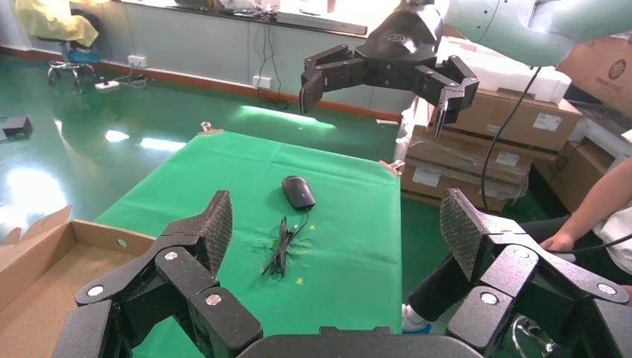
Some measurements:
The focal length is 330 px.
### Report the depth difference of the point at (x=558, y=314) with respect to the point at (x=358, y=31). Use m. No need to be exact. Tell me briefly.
About -2.4 m.

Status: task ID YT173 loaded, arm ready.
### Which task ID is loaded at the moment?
The loaded task ID is YT173.

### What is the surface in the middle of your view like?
It is a flat surface covered with a green cloth, in a room with a shiny green floor.

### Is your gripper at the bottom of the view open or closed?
My gripper is open, with its two black fingers spread apart.

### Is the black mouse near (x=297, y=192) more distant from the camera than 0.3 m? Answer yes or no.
yes

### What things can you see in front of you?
I can see a computer mouse with its cord, an open cardboard box, stacked boxes, another robot gripper and part of a person.

